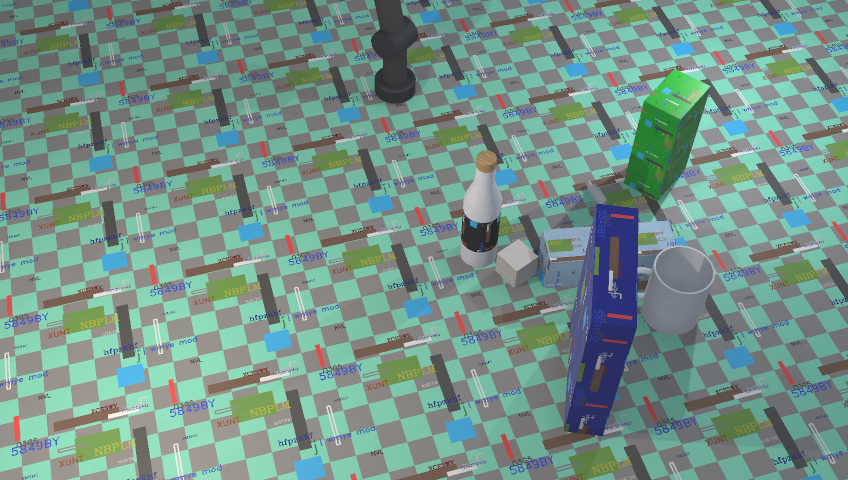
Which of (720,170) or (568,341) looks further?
(720,170)

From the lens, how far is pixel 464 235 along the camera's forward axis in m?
1.66

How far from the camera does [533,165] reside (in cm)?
184.9

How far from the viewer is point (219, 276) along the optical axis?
1.69 metres

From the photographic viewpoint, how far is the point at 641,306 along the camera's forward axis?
1.66m

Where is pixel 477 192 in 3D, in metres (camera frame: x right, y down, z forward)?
(0.081, -0.072, 1.582)

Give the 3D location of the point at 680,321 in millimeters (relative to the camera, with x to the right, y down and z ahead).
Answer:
(395, 125, 1600)

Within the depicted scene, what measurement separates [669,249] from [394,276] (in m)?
0.44

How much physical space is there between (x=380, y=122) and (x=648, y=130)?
49.4cm

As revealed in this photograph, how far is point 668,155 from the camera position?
1.71m

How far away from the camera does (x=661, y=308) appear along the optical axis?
1591mm

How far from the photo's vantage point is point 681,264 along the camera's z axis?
5.349 feet

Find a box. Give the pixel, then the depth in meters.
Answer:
[602, 319], 1.300 meters

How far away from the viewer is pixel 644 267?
1.59 m

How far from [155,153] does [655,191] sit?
2.893 feet

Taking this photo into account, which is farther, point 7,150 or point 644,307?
point 7,150

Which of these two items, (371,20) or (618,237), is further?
(371,20)

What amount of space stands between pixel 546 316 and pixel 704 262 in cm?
25.7
